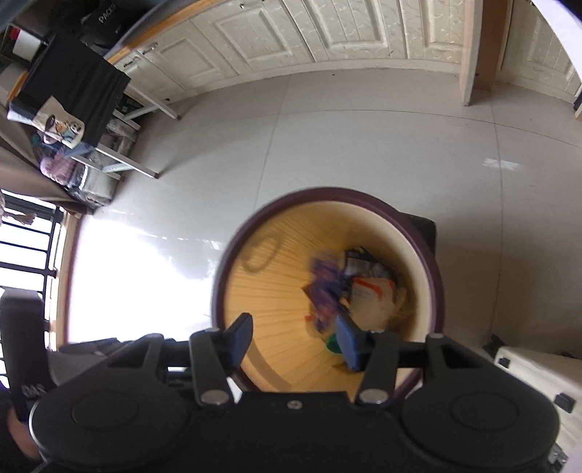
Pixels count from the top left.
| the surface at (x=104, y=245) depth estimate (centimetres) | 126 |
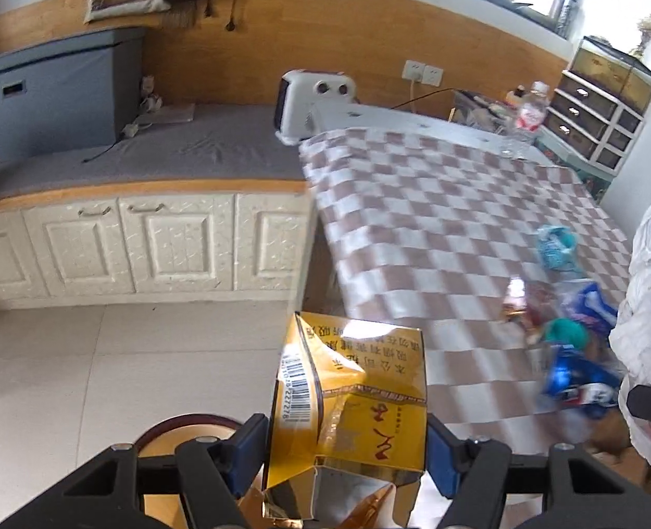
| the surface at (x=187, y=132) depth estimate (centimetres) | 115 |
